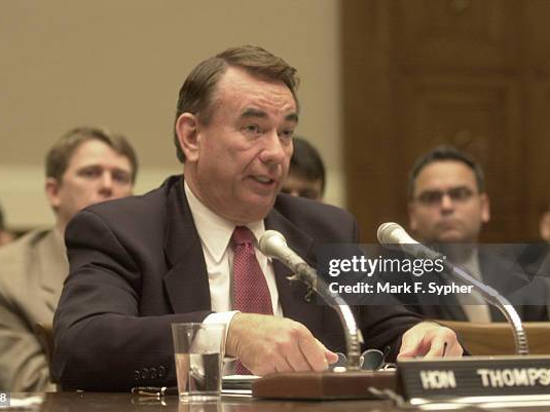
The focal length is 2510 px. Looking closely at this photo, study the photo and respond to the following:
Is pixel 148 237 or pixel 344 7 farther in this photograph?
pixel 344 7

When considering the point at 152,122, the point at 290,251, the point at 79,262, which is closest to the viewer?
the point at 290,251

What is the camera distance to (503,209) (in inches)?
472

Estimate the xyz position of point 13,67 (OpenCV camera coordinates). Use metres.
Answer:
(-1.21, -0.64, 11.59)

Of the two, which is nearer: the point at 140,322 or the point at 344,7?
the point at 140,322

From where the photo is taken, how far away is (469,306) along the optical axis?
6.64 meters

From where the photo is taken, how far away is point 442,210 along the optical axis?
870 centimetres

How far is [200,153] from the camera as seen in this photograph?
18.9ft

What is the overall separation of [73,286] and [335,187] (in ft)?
22.2

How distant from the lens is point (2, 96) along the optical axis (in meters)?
11.6

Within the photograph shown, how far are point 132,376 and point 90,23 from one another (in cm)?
708

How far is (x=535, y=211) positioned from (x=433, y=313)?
20.3 ft

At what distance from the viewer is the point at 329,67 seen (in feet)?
38.9

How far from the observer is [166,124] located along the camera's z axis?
11514mm

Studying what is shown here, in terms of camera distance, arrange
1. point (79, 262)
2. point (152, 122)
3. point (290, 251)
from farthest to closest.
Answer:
point (152, 122) > point (79, 262) > point (290, 251)

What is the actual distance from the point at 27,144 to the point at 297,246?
5.99m

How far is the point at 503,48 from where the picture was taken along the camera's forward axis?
12200 mm

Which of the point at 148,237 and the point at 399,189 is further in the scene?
the point at 399,189

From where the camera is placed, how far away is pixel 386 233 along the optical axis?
4.60 m

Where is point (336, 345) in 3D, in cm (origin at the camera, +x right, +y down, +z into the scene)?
(13, 30, 547)

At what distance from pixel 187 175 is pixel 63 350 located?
1032 millimetres

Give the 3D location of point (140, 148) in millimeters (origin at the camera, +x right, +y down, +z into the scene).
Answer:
(-618, -264, 11513)

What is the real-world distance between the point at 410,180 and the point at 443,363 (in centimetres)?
591
